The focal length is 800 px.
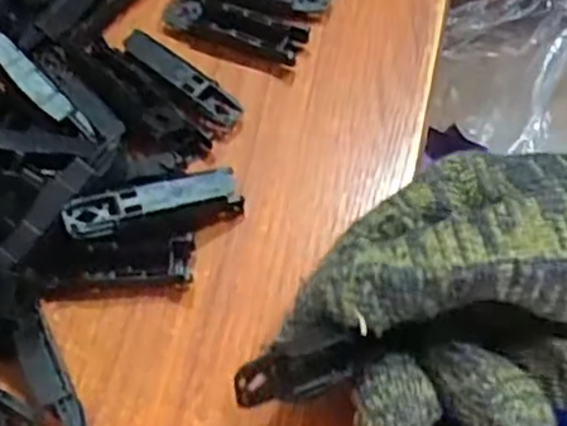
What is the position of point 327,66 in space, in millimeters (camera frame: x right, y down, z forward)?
(19, -62, 339)

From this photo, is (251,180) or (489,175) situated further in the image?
(251,180)

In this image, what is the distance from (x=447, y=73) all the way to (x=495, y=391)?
674 millimetres

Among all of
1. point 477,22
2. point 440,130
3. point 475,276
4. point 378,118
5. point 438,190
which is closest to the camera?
point 475,276

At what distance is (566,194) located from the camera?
0.763 ft

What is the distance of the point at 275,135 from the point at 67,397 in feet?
0.42

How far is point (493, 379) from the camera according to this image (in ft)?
0.75

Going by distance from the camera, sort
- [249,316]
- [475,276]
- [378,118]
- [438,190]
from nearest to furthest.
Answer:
[475,276], [438,190], [249,316], [378,118]

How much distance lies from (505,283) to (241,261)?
0.11 meters

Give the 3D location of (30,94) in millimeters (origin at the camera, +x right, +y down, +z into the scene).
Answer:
(-98, -46, 314)

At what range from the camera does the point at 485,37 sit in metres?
0.82

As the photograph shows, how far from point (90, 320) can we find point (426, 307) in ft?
0.42

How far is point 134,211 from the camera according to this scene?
28.6cm

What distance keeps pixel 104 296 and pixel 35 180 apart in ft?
0.16

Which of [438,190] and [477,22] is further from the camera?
[477,22]

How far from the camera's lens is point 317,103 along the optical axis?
1.087 ft

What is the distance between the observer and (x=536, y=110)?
0.84 meters

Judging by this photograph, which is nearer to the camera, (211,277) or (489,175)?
(489,175)

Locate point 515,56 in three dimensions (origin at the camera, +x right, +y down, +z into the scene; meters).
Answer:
(0.246, -0.166, 0.838)

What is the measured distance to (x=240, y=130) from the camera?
32.4cm

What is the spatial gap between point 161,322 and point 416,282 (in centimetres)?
10.5

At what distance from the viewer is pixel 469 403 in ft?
0.76

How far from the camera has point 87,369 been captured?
0.29 m
